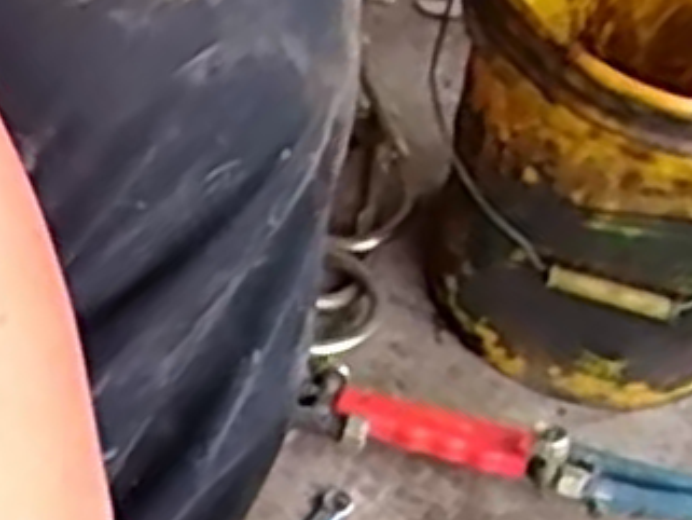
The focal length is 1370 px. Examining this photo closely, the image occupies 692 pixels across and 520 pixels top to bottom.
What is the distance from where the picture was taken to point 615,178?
29.25 inches

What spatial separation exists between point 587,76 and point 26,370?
50.1cm

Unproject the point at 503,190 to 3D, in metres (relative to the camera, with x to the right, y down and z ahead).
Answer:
(0.090, -0.039, 0.799)

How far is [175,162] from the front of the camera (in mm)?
324

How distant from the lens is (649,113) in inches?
27.60

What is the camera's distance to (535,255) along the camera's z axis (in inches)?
31.77

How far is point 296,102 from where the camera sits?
33.1 centimetres

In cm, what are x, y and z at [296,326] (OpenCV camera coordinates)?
(-1.6, 2.2, 45.2)

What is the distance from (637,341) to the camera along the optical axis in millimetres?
822

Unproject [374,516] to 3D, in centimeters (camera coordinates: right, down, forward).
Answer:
(1.7, 15.2, 80.6)

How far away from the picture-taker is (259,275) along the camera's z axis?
0.416 meters

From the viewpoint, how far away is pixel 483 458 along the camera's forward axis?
809 mm

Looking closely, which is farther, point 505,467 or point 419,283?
point 419,283

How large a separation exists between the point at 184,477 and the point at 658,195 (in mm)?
368

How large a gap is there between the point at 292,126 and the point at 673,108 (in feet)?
1.321

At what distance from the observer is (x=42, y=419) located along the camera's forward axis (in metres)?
0.270

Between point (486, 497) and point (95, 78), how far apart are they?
563 millimetres

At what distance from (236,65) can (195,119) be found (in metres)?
0.016

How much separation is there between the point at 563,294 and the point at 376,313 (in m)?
0.140
